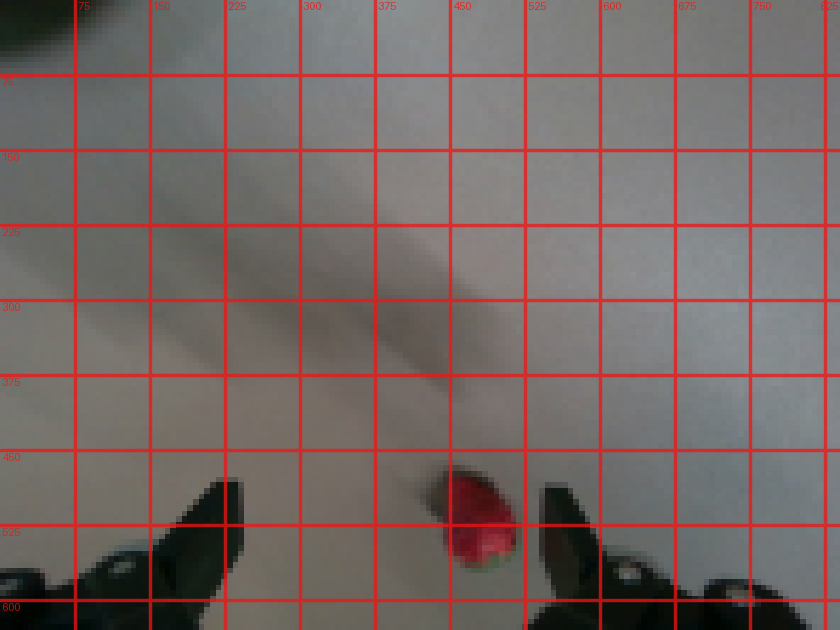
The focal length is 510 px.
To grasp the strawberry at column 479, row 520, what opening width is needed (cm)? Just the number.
3.1
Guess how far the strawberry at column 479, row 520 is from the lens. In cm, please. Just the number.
20.8
